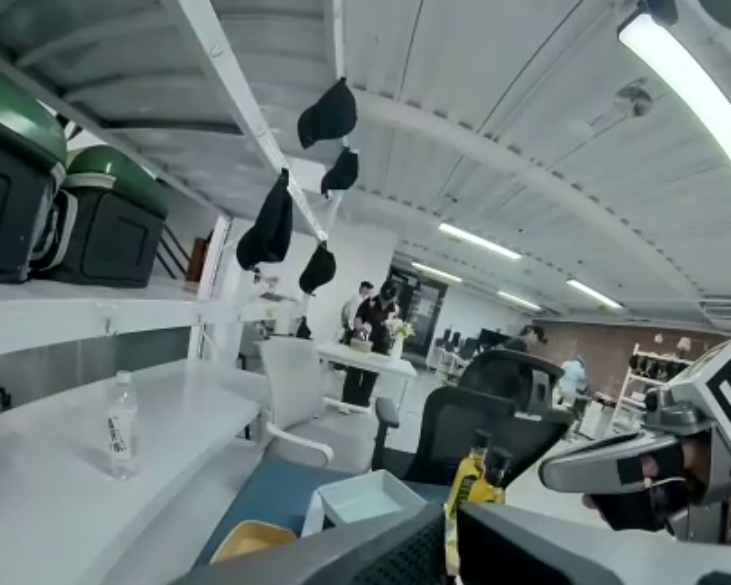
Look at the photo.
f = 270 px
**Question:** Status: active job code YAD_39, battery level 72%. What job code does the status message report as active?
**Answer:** YAD_39

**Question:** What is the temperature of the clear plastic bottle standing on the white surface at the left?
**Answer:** The photo cannot show its temperature.

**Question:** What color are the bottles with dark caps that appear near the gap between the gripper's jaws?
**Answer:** Yellow.

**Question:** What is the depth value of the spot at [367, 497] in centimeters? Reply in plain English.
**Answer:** The camera sees the spot at [367, 497] at a depth of 44 cm.

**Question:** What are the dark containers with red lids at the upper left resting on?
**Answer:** A white shelf; their lids are green, not red.

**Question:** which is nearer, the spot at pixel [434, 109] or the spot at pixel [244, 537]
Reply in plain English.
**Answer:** In the depth comparison of the spot at pixel [434, 109] and the spot at pixel [244, 537], the closer one is the spot at pixel [244, 537].

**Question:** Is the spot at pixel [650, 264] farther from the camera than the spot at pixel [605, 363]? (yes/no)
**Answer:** no

